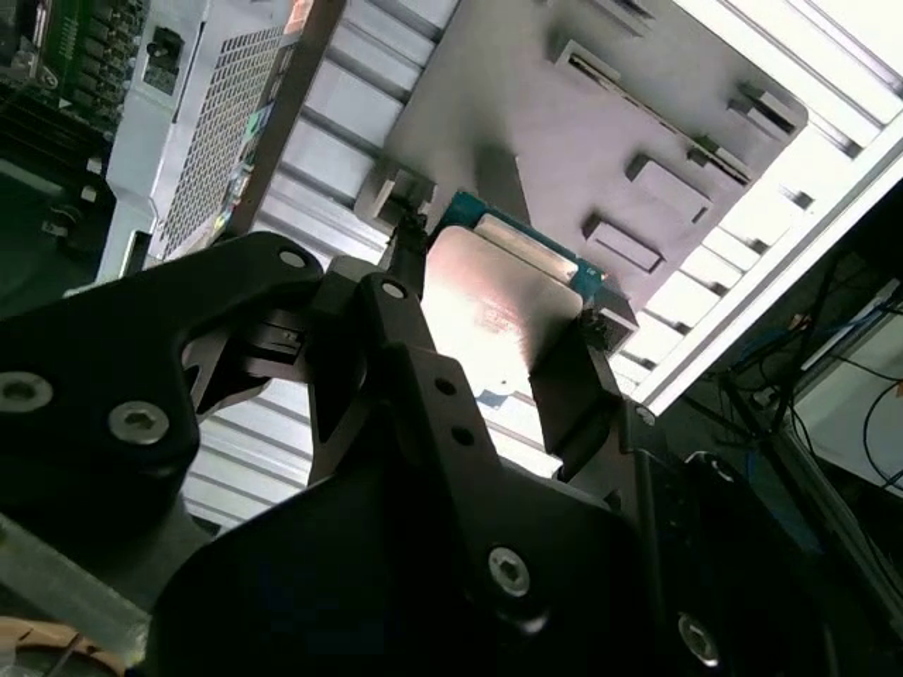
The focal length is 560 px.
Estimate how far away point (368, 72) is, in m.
0.341
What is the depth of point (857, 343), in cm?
125.7
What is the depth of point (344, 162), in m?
0.370
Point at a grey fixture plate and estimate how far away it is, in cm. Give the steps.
Location: (494, 90)
Edges: (437, 51), (729, 208)
Span in pixels = √((729 − 437)² + (208 − 51)²) = 332 px
Physical span ≈ 21.5 cm
Depth = focal length × physical span / span in pixels = 560 × 21.5 / 332 = 36.3 cm
